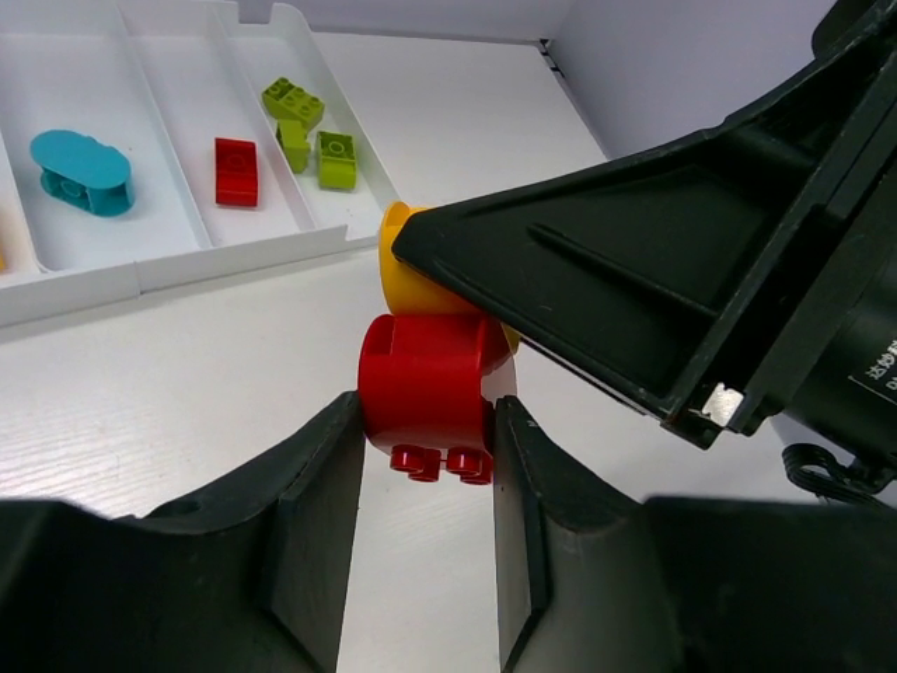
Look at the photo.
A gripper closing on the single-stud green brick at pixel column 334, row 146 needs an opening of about 3.2 cm.
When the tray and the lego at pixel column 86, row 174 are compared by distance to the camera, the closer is the lego.
